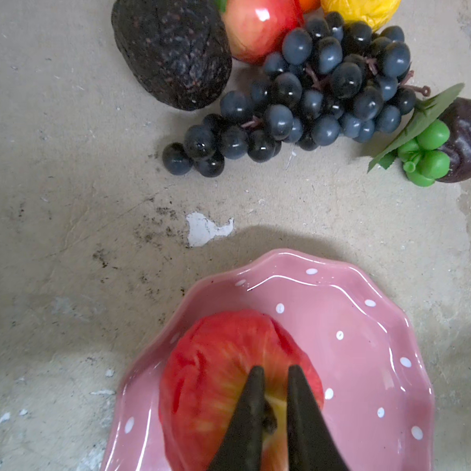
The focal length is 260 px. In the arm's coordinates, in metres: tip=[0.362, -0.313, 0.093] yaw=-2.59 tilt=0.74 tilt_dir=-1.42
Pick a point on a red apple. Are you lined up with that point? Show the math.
Red apple: pixel (231, 342)
Spot straight below the gripper: (275, 382)
Gap right in the image ≈ -0.015 m
Gap up in the image ≈ 0.013 m
Image right, in the arm's axes = (cos(yaw), sin(yaw)) = (cos(-2.59), sin(-2.59)) = (-0.852, -0.524)
Image up, in the arm's axes = (-sin(yaw), cos(yaw)) = (0.524, -0.852)
Move = gap right × image right + gap up × image up = -0.015 × (-0.852, -0.524) + 0.013 × (0.524, -0.852) = (0.020, -0.003) m
Goal = tip + move = (0.362, -0.313) + (0.020, -0.003) = (0.382, -0.316) m
Length of the move = √(0.020² + (-0.003)²) = 0.02022 m
Lined up (within 0.02 m)? 0.02022 ≥ 0.02, so no
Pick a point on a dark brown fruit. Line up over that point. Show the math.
Dark brown fruit: pixel (171, 36)
Spot straight below the gripper: (275, 382)
Gap right in the image ≈ -0.045 m
Gap up in the image ≈ 0.143 m
Image right, in the arm's axes = (cos(yaw), sin(yaw)) = (cos(-2.59), sin(-2.59)) = (-0.852, -0.524)
Image up, in the arm's axes = (-sin(yaw), cos(yaw)) = (0.524, -0.852)
Move = gap right × image right + gap up × image up = -0.045 × (-0.852, -0.524) + 0.143 × (0.524, -0.852) = (0.113, -0.098) m
Goal = tip + move = (0.362, -0.313) + (0.113, -0.098) = (0.475, -0.411) m
Length of the move = √(0.113² + (-0.098)²) = 0.150 m
Lined up to begin with (within 0.02 m)? 0.150 ≥ 0.02, so no
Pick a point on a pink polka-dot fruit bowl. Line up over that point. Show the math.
Pink polka-dot fruit bowl: pixel (351, 329)
Spot straight below the gripper: (275, 382)
Gap right in the image ≈ 0.079 m
Gap up in the image ≈ 0.006 m
Image right, in the arm's axes = (cos(yaw), sin(yaw)) = (cos(-2.59), sin(-2.59)) = (-0.852, -0.524)
Image up, in the arm's axes = (-sin(yaw), cos(yaw)) = (0.524, -0.852)
Move = gap right × image right + gap up × image up = 0.079 × (-0.852, -0.524) + 0.006 × (0.524, -0.852) = (-0.064, -0.047) m
Goal = tip + move = (0.362, -0.313) + (-0.064, -0.047) = (0.298, -0.360) m
Length of the move = √((-0.064)² + (-0.047)²) = 0.079 m
Lined up to begin with (within 0.02 m)? 0.079 ≥ 0.02, so no
